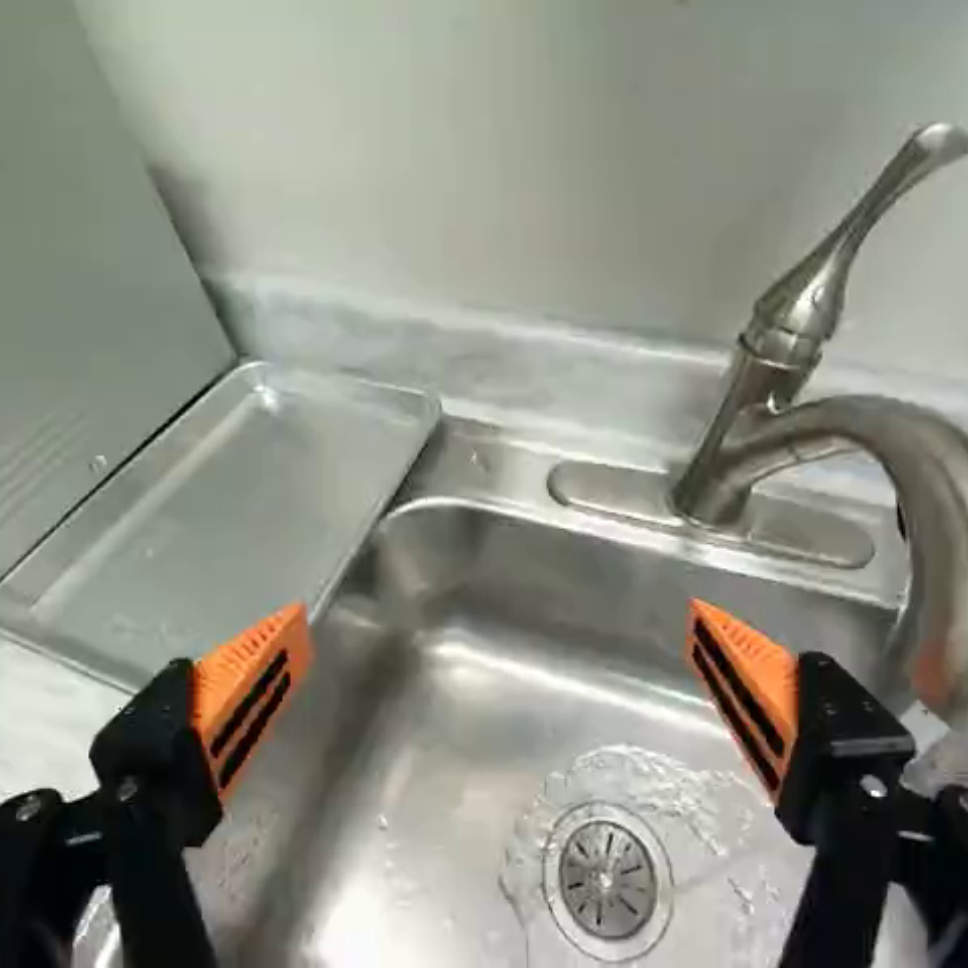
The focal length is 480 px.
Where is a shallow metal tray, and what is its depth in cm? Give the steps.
Location: (240, 515)
Endpoints: (79, 666), (388, 388)
Size in the image = √((388 − 79)² + (666 − 388)²) = 416 px
Physical size ≈ 32.5 cm
Depth = focal length × physical size / size in the image = 480 × 32.5 / 416 = 37.5 cm
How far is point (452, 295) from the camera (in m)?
0.44
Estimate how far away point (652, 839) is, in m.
0.42
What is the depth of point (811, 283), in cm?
25.4
